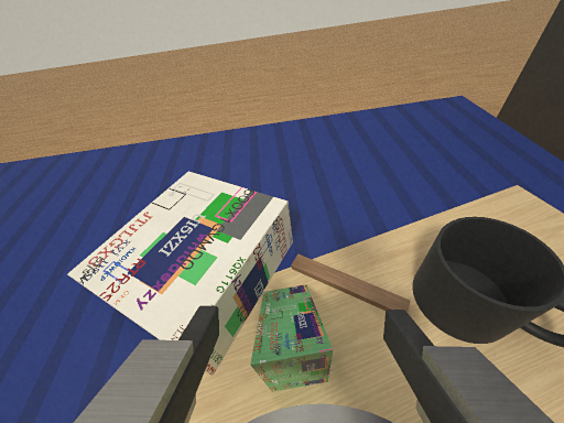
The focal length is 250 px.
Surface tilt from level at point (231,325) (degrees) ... 90
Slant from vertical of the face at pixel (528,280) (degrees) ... 0
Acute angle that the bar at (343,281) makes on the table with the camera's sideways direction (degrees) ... 30
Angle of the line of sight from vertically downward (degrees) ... 44
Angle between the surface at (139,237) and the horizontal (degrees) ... 0
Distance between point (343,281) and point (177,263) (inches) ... 7
